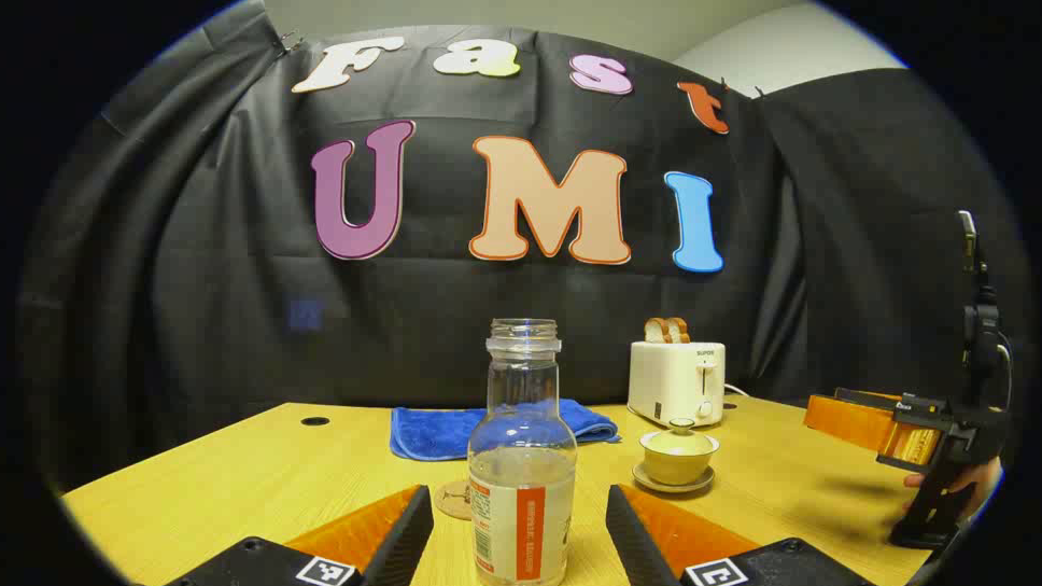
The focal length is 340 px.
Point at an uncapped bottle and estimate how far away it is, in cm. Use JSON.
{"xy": [521, 463], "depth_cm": 16.6}
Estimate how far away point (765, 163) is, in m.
0.757
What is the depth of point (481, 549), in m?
0.181
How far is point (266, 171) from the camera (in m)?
0.567
